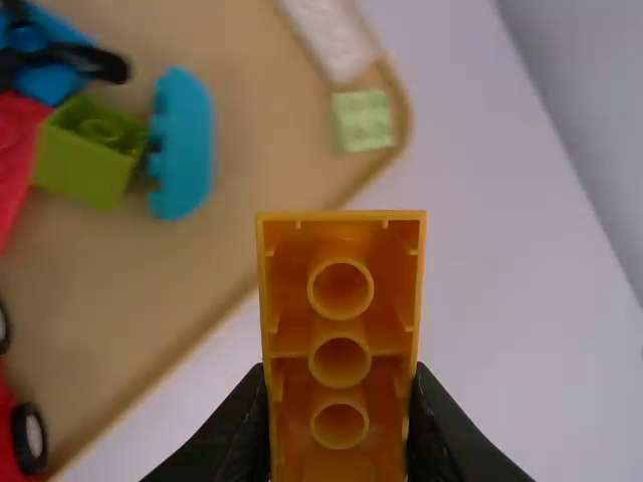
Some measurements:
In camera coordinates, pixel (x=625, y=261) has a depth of 39.0 centimeters.
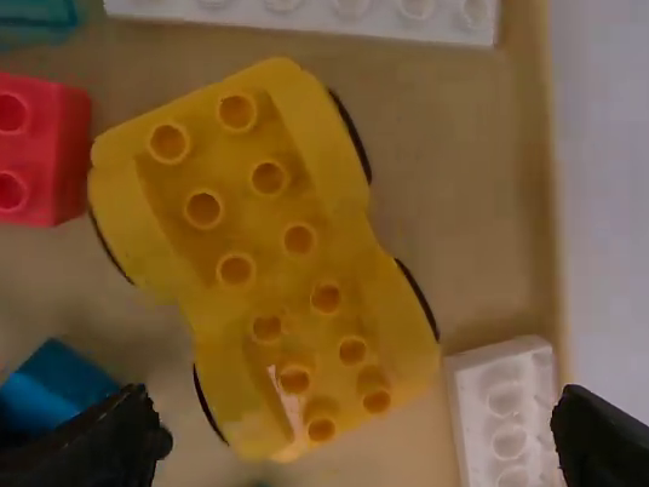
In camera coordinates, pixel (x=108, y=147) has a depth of 10.7 centimeters.
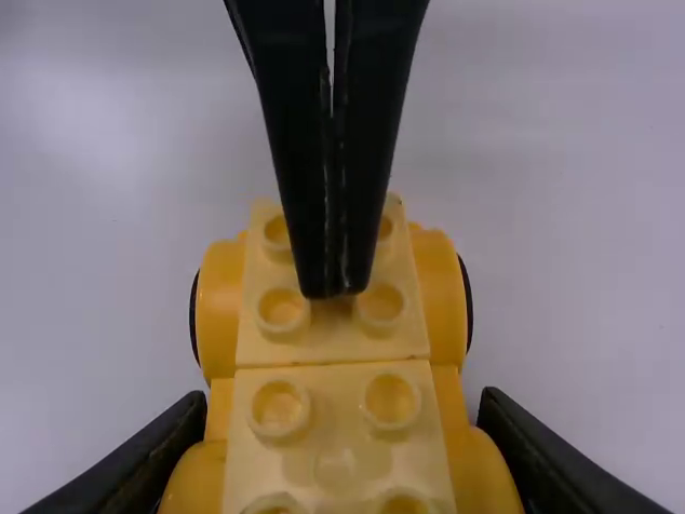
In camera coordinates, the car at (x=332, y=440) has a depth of 5.8 centimeters.
